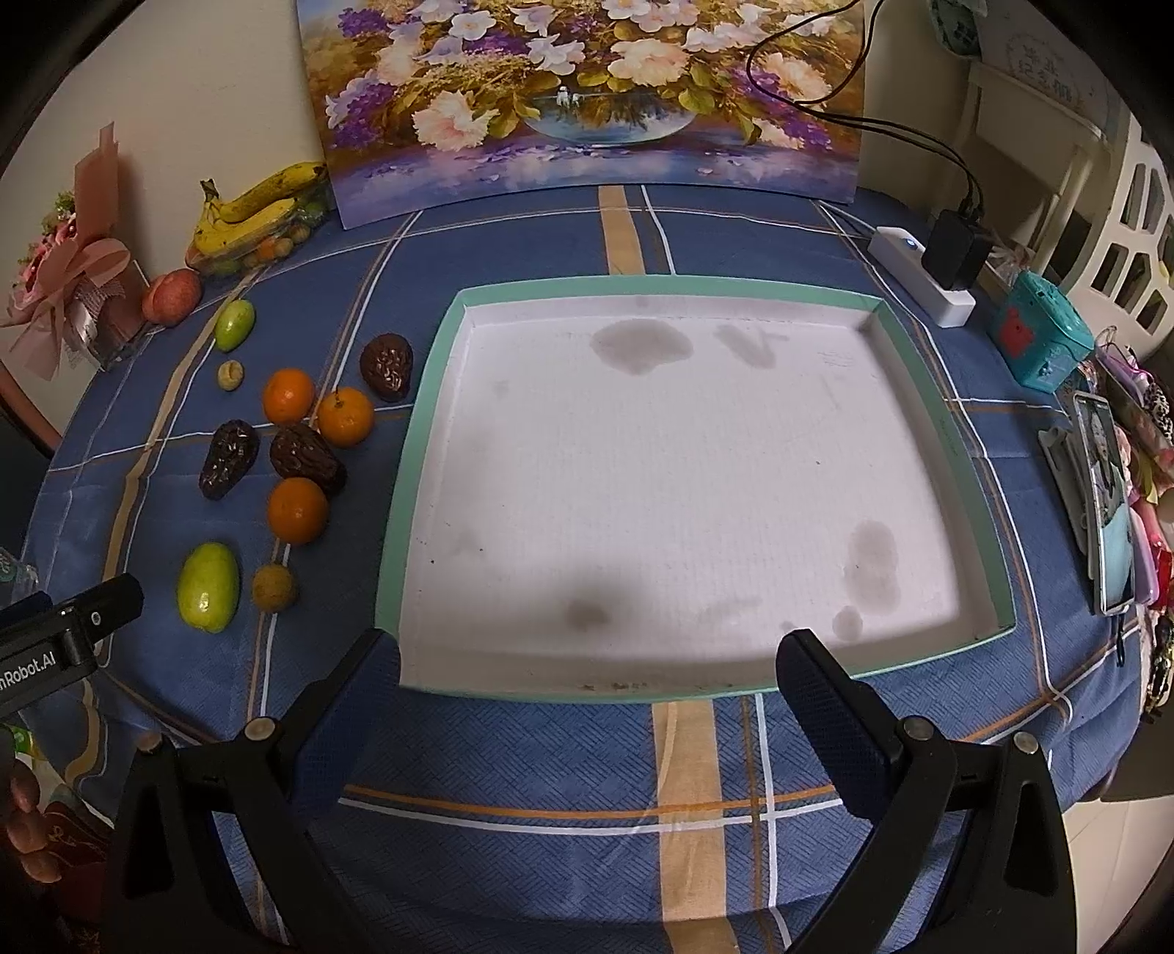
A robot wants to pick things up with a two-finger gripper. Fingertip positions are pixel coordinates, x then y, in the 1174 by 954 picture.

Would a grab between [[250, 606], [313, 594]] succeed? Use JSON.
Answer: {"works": true}

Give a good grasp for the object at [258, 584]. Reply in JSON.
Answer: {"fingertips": [[251, 609], [310, 572]]}

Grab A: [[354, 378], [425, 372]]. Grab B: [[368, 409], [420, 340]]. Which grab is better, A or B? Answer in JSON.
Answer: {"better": "A", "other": "blocked"}

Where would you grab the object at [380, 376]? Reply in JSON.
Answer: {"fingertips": [[355, 382], [424, 368]]}

